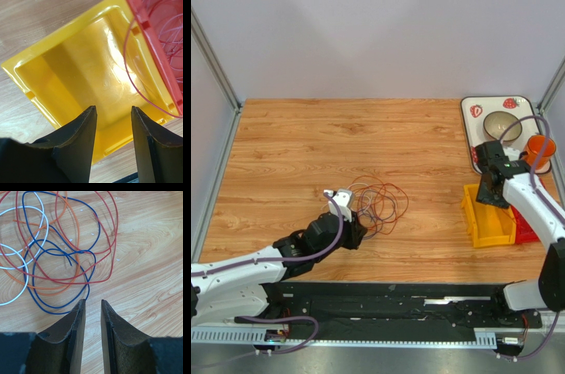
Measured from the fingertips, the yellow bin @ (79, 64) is 0.10 m away.
